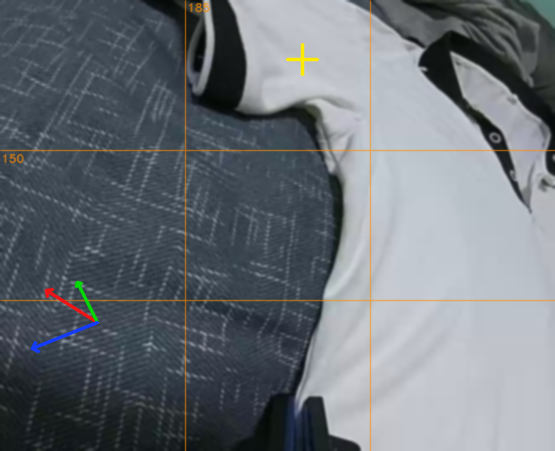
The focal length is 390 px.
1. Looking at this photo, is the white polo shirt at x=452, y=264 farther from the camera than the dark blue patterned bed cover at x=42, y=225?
Yes
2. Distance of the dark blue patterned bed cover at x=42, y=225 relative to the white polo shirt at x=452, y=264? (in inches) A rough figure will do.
7 inches
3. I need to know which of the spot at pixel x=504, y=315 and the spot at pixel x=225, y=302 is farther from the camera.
The spot at pixel x=504, y=315
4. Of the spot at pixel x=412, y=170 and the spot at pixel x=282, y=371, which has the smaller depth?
The spot at pixel x=282, y=371
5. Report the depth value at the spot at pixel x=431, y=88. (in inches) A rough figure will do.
12 inches
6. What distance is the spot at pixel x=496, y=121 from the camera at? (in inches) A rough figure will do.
14 inches
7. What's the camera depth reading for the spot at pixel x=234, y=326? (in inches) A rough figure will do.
4 inches
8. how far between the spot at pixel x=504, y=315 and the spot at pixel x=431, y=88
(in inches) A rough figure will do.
9 inches
